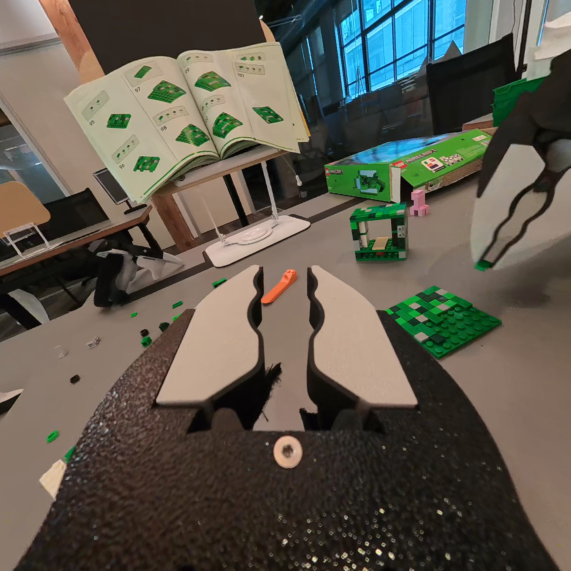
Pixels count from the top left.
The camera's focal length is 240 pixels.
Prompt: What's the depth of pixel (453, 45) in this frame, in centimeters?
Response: 300.5

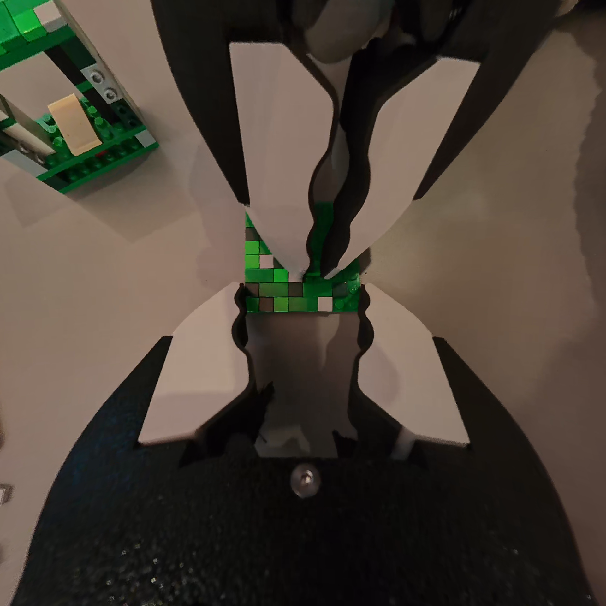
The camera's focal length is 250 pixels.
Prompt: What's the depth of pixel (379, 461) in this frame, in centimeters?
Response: 5.3

